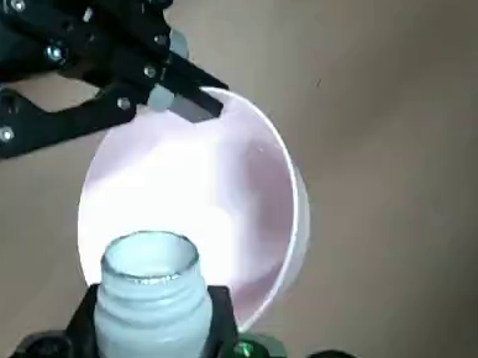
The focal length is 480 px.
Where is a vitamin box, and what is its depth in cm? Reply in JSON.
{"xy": [153, 337], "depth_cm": 11.6}
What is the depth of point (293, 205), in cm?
20.8
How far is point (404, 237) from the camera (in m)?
0.379
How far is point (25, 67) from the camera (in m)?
0.169
